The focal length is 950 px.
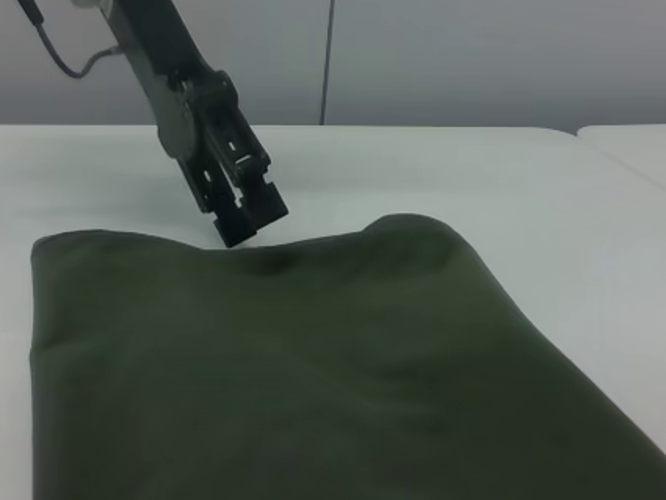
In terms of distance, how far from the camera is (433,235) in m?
0.54

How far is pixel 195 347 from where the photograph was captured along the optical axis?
417 mm

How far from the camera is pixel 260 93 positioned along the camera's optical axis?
32.54 inches

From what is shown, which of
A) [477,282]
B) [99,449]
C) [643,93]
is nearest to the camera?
[99,449]

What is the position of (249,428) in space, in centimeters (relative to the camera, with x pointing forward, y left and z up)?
(37.1, 3.2, -7.0)

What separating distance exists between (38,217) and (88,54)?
260 millimetres

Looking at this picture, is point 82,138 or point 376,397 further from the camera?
point 82,138

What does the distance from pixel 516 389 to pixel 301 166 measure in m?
0.32

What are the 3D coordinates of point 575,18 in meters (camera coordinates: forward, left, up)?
(0.863, -0.218, 0.209)

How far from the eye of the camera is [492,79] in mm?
871

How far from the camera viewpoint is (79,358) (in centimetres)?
40.0

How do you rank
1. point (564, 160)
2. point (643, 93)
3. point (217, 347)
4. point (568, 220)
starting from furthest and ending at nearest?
point (643, 93), point (564, 160), point (568, 220), point (217, 347)

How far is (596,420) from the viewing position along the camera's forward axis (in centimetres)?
40.1

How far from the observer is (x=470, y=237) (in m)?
0.59

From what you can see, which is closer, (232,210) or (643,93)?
(232,210)

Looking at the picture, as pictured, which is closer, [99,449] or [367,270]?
[99,449]

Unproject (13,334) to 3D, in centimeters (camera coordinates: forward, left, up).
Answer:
(44.0, 14.9, -4.0)

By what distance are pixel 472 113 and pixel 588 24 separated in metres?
0.13

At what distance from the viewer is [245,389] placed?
0.40m

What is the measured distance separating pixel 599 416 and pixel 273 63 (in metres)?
0.50

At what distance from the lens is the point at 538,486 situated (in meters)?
0.36

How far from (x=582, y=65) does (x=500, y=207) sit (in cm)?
30.1
